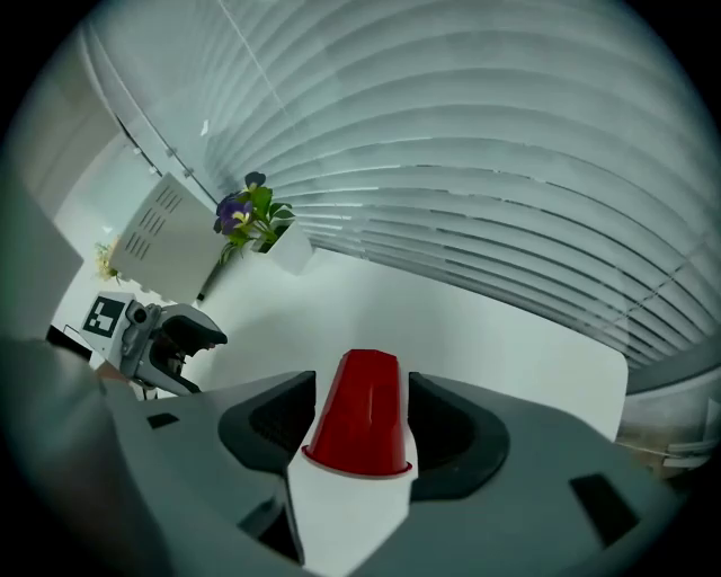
### Which is nearer to us in this shot, pixel <327, 378> or pixel <325, 420>?
pixel <325, 420>

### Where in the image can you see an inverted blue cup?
can't see any inverted blue cup

### nearer the camera? the red cup or pixel <508, 292>
red cup

### How far back from the lens is pixel <436, 281>? Give it in meters. Digits only.
0.191

